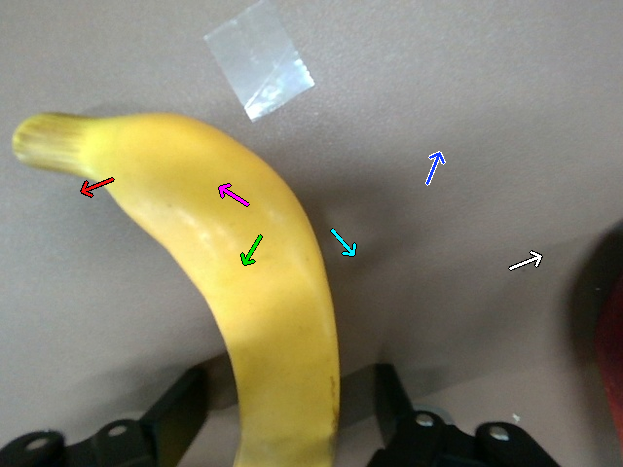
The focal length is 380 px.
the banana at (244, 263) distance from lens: 10.4 centimeters
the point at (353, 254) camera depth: 13.6 centimeters
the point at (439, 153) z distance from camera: 12.9 centimeters
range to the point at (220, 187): 10.2 centimeters
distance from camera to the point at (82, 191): 12.8 centimeters
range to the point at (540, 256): 13.7 centimeters
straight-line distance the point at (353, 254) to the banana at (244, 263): 4.6 centimeters
